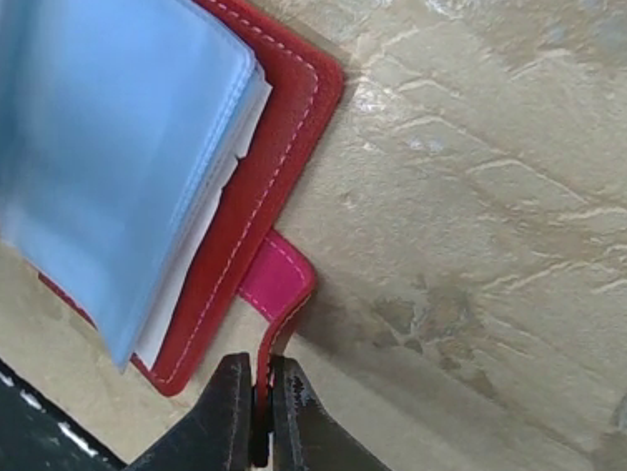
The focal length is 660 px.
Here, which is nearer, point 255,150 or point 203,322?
point 255,150

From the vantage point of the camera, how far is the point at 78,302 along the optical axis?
0.178m

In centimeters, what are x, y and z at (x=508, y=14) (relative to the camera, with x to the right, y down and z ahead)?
(3.3, -3.7, 11.6)

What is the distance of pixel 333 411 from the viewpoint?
0.164 m

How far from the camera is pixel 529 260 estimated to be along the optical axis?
0.128m

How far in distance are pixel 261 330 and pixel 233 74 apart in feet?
0.213

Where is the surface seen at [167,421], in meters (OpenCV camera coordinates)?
(-0.045, 0.058, 0.197)

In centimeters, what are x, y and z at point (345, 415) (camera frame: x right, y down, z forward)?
(0.8, 4.5, 16.2)

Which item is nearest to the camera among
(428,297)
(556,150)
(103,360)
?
(556,150)

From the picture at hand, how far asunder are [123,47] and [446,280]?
8.5cm

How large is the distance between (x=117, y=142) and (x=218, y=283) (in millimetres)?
41

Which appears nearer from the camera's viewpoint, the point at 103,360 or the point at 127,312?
the point at 127,312

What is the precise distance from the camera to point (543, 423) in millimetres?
137

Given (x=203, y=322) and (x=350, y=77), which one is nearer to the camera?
(x=350, y=77)

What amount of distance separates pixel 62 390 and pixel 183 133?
0.405 ft

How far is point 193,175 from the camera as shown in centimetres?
14.1

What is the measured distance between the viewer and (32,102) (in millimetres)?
162

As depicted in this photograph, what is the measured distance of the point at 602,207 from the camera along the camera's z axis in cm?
11.9

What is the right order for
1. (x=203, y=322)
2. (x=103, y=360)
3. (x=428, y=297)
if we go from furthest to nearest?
(x=103, y=360), (x=203, y=322), (x=428, y=297)

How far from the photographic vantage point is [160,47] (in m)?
0.138

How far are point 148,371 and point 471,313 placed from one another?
0.092 m

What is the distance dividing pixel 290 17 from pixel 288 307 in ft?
0.205

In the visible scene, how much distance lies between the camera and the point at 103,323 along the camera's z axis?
17.3cm
